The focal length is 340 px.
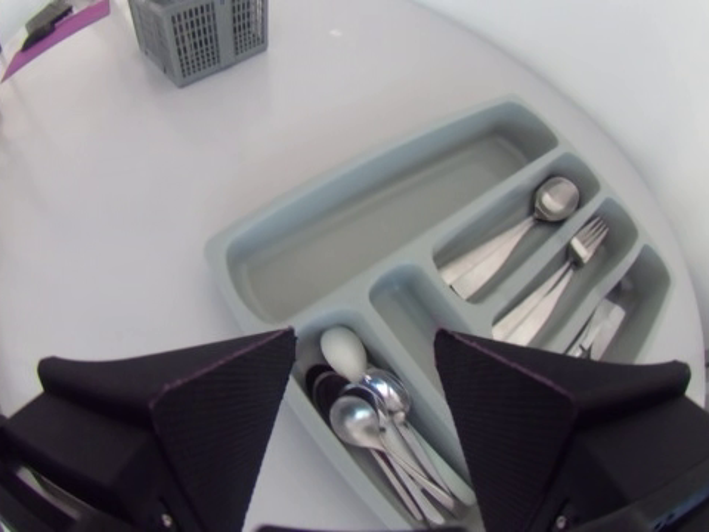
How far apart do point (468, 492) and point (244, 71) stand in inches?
19.58

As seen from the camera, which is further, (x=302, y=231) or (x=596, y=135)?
(x=596, y=135)

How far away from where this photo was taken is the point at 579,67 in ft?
1.325

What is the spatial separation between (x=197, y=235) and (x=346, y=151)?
16.2cm

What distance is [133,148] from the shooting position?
0.964 feet

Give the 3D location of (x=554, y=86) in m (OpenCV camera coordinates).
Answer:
(0.359, -0.320, 0.462)

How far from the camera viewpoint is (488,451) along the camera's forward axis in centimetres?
7.4

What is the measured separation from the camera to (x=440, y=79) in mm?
400

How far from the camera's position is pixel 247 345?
86 millimetres

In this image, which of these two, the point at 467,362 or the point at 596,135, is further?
the point at 596,135

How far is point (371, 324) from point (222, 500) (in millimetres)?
148

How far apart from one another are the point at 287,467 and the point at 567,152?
1.234 feet

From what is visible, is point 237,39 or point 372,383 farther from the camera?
point 237,39

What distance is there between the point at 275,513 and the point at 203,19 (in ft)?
1.563

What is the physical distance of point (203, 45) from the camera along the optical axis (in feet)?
1.021

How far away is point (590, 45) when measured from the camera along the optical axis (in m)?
0.362

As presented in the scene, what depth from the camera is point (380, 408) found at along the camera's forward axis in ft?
0.658

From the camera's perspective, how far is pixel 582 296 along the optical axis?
0.256 metres

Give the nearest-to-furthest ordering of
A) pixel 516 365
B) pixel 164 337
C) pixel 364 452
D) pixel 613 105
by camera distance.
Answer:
pixel 516 365 → pixel 364 452 → pixel 164 337 → pixel 613 105

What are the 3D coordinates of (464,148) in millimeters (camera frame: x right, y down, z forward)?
(118, -125, 331)

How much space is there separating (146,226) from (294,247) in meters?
0.139

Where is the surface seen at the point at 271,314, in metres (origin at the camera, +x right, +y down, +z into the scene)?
(-0.061, 0.035, 0.238)

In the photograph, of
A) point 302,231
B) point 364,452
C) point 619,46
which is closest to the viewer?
point 364,452
